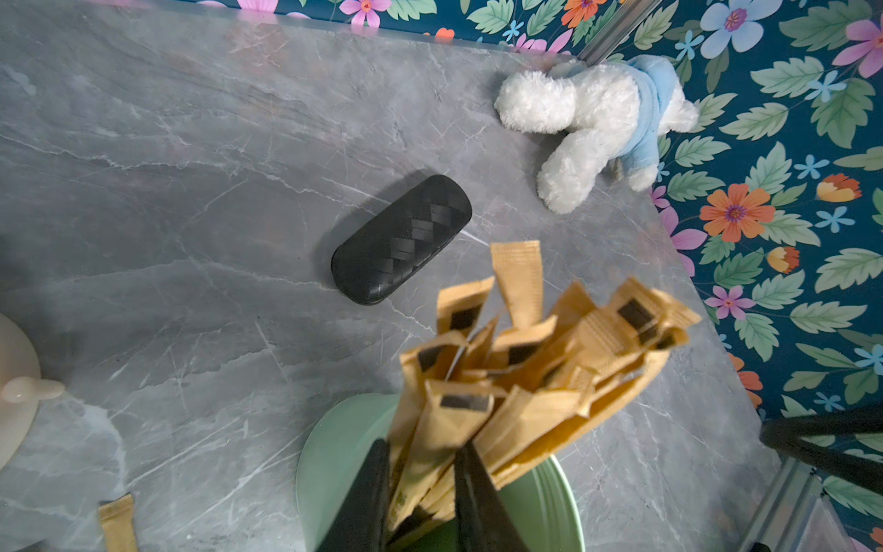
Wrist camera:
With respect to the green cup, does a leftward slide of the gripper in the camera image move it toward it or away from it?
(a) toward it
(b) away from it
b
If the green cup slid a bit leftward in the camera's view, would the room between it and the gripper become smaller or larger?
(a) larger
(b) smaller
b
